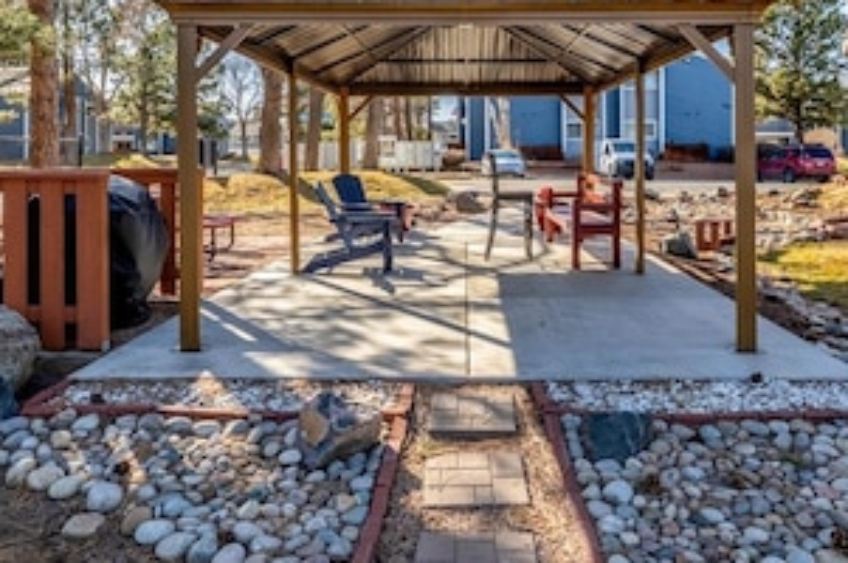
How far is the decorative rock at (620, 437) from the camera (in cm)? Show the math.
Edge pixels: (579, 436), (653, 436)
Actual span ~ 33.6 cm
Apparent span = 653 - 579 = 74 px
Focal length ~ 760 px
Depth = focal length * actual span / apparent span = 760 * 33.6 / 74 = 345.1 cm
